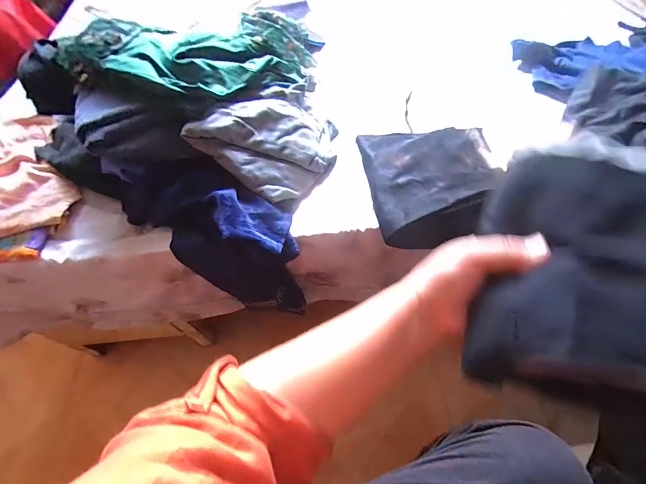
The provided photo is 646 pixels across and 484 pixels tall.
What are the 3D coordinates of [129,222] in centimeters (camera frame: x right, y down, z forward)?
(-34.3, -3.4, 64.8)

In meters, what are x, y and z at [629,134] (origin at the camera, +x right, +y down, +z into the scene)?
(0.501, -0.177, 0.551)

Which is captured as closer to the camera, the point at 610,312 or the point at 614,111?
the point at 610,312

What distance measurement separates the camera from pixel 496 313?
0.918 ft

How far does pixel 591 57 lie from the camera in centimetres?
73.1

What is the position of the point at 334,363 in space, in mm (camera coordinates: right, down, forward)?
(11, 108, 307)

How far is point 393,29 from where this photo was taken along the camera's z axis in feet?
3.147

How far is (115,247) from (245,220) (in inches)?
9.18

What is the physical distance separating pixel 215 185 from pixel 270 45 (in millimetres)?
326

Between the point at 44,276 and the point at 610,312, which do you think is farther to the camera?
the point at 44,276

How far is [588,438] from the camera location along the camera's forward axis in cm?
68.5

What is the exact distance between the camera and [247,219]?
22.08 inches

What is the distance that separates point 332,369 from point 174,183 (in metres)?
0.422

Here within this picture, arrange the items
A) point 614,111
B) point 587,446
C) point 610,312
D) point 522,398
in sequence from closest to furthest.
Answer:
point 610,312 < point 614,111 < point 587,446 < point 522,398

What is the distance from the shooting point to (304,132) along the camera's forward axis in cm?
66.7

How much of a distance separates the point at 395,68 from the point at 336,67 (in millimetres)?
138

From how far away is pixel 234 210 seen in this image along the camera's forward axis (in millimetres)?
555

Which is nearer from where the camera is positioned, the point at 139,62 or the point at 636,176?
the point at 636,176

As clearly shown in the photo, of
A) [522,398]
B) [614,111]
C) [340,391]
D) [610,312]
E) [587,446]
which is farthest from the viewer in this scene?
[522,398]

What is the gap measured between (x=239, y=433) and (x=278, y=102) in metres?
0.549

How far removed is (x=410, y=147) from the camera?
2.007 feet

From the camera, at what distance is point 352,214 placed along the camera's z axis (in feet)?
2.045

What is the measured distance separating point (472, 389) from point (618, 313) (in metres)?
0.684
